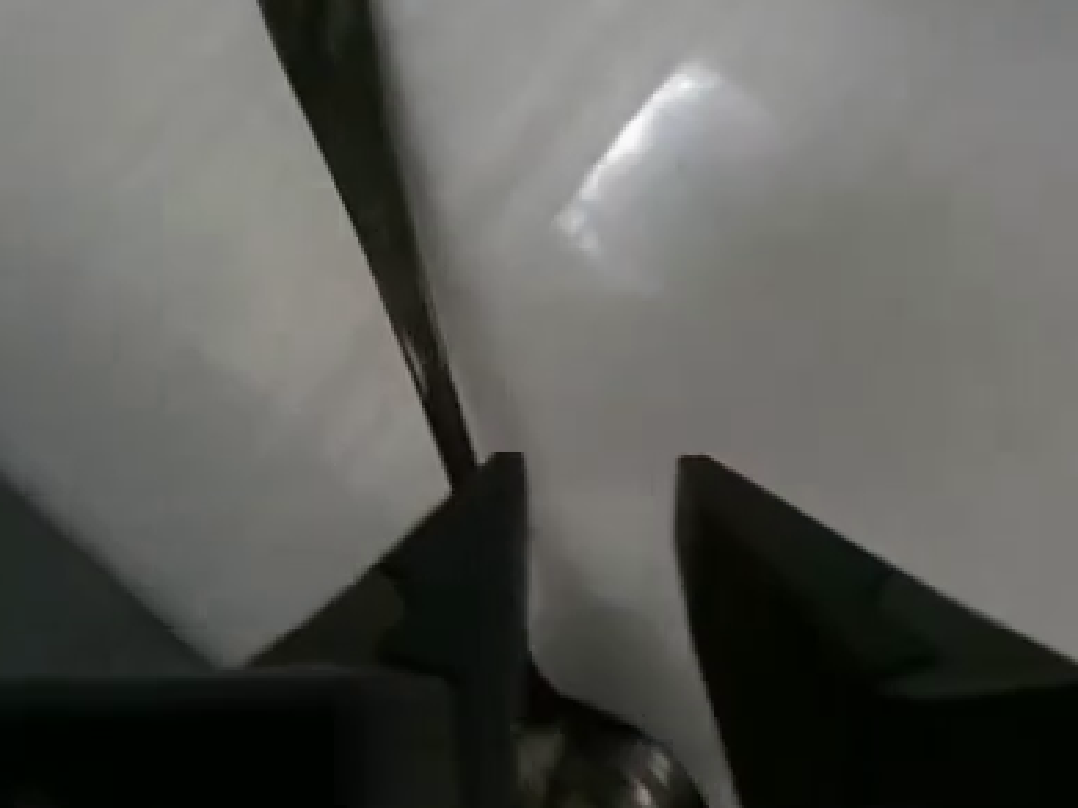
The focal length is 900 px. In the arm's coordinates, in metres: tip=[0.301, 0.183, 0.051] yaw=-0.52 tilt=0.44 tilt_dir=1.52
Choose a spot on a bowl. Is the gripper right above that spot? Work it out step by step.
Bowl: pixel (599, 784)
Going straight down, the gripper lands at: (635, 459)
Gap right in the picture ≈ -0.007 m
Gap up in the picture ≈ -0.060 m
Picture right, in the arm's axes = (cos(yaw), sin(yaw)) = (cos(-0.52), sin(-0.52)) = (0.868, -0.497)
Picture up, in the arm's axes = (-sin(yaw), cos(yaw)) = (0.497, 0.868)
Move = gap right * picture right + gap up * picture up = -0.007 * (0.868, -0.497) + (-0.060) * (0.497, 0.868) = (-0.036, -0.049) m
New position = tip + move = (0.301, 0.183) + (-0.036, -0.049) = (0.265, 0.134) m
Distance to move = sqrt((-0.036)^2 + (-0.049)^2) = 0.061 m
Lined up (within 0.02 m)? 0.061 >= 0.02, so no
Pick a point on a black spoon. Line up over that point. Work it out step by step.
Black spoon: pixel (373, 194)
Going straight down, the gripper lands at: (635, 459)
Gap right in the picture ≈ -0.045 m
Gap up in the picture ≈ 0.047 m
Picture right, in the arm's axes = (cos(yaw), sin(yaw)) = (cos(-0.52), sin(-0.52)) = (0.868, -0.497)
Picture up, in the arm's axes = (-sin(yaw), cos(yaw)) = (0.497, 0.868)
Move = gap right * picture right + gap up * picture up = -0.045 * (0.868, -0.497) + 0.047 * (0.497, 0.868) = (-0.016, 0.063) m
New position = tip + move = (0.301, 0.183) + (-0.016, 0.063) = (0.285, 0.246) m
Distance to move = sqrt((-0.016)^2 + 0.063^2) = 0.065 m
Already lined up (within 0.02 m)? 0.065 >= 0.02, so no
